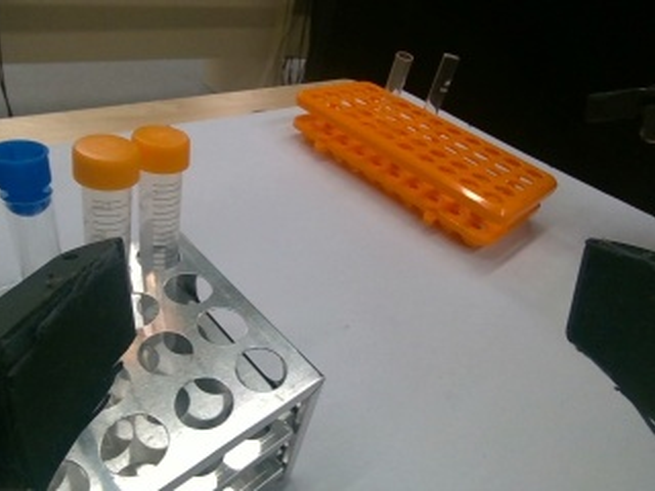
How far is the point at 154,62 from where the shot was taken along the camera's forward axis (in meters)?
1.590

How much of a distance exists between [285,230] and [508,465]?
0.212 metres

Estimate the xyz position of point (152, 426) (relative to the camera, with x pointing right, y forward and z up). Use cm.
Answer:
(-5.3, 13.0, -5.4)

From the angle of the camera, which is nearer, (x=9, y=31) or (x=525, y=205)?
(x=525, y=205)

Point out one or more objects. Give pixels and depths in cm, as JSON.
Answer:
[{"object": "orange rack", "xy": [441, 162], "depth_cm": 39.5}, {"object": "metal rack", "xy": [207, 399], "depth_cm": 14.5}]

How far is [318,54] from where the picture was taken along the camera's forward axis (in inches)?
61.23

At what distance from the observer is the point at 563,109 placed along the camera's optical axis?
106.1cm

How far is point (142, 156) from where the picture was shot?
15.3 cm

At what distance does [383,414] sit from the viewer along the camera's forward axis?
24.1 cm

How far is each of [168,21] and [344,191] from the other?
1455 mm

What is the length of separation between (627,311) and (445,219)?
30.5 cm

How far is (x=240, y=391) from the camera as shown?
0.146 m

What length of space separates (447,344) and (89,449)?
0.738ft

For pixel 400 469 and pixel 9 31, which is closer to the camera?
pixel 400 469

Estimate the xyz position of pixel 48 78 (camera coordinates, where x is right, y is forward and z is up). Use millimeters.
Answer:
(-915, 1396, 547)

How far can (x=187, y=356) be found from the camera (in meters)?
0.152

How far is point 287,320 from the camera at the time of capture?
0.277 m

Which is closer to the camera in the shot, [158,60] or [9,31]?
[9,31]
